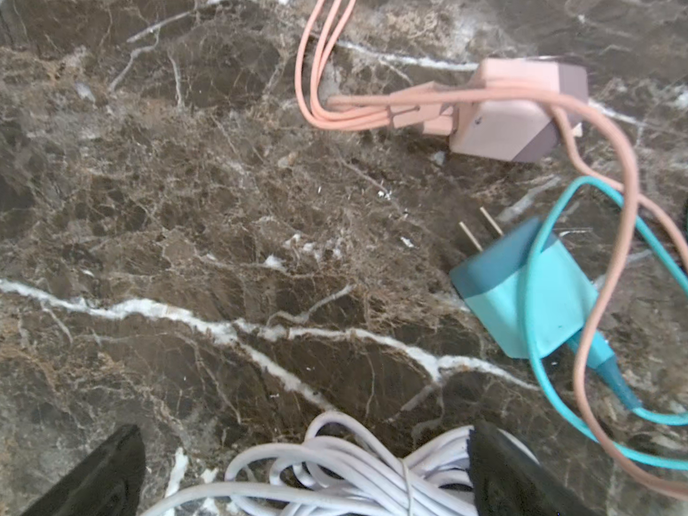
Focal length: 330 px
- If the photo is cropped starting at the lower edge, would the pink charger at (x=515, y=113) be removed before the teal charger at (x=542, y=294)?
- No.
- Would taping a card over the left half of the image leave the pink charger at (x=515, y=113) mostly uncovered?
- Yes.
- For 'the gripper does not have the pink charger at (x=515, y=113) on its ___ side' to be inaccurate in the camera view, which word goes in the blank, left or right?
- Right.
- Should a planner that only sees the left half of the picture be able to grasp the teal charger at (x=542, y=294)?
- No.
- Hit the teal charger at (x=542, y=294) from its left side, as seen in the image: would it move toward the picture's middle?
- No.
